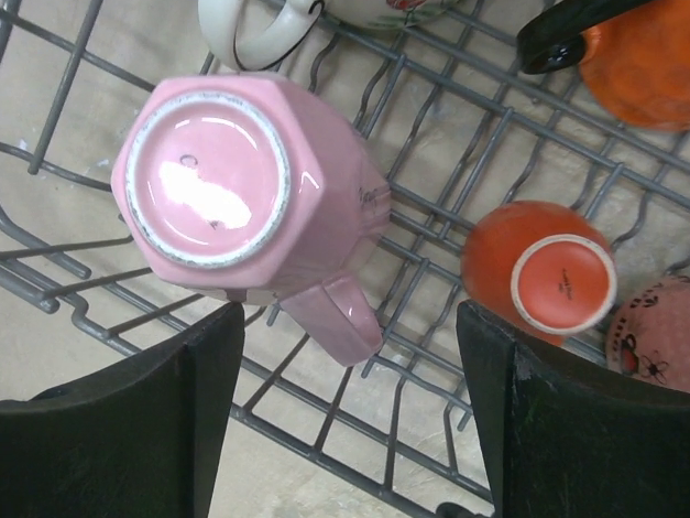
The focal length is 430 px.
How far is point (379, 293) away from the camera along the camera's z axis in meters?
0.234

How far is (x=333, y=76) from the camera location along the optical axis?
0.223 meters

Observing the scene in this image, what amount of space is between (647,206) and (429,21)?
0.461 feet

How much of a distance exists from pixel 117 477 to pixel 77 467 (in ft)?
0.036

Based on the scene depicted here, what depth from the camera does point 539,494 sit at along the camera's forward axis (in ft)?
0.268

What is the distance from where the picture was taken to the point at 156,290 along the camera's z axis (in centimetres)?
25.9

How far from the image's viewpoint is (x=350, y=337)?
0.166 meters

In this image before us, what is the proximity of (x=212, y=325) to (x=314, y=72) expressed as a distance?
15.6 cm

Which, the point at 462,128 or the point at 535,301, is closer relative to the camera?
the point at 535,301

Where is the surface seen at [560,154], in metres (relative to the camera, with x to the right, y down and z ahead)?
(0.107, -0.051, 0.211)

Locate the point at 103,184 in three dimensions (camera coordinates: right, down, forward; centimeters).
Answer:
(-14.2, -4.4, 25.5)

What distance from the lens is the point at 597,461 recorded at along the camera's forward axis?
2.43 inches

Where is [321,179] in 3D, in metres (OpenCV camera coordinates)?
(-0.006, -0.021, 0.115)

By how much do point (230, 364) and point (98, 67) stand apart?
0.692 feet

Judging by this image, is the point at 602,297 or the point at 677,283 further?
the point at 677,283

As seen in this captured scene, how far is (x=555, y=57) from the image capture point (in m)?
0.182

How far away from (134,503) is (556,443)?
0.252 ft

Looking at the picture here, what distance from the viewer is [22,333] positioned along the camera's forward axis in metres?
0.279

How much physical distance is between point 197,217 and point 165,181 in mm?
13

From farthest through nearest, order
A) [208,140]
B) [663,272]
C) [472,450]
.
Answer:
[472,450] > [663,272] > [208,140]

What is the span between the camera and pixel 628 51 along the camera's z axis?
0.531 ft

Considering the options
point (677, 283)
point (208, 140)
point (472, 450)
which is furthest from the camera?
point (472, 450)

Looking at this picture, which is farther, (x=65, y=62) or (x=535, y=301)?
(x=65, y=62)
